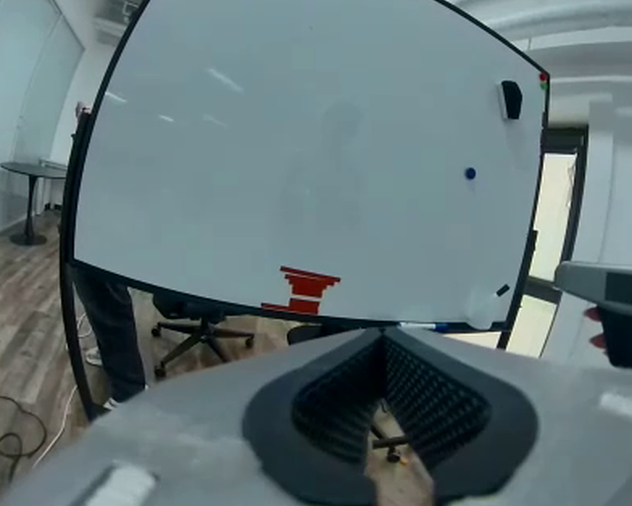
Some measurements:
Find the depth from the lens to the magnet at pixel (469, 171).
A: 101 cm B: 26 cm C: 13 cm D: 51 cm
D: 51 cm
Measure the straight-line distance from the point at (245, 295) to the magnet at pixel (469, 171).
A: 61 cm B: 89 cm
A: 61 cm
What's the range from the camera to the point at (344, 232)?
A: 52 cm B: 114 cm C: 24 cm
A: 52 cm
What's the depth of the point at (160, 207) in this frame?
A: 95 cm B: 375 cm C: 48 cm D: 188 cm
C: 48 cm
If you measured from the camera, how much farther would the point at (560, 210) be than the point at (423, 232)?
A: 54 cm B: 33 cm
B: 33 cm
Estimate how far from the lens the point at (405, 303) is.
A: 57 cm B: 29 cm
A: 57 cm
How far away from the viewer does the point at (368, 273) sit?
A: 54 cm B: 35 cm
A: 54 cm
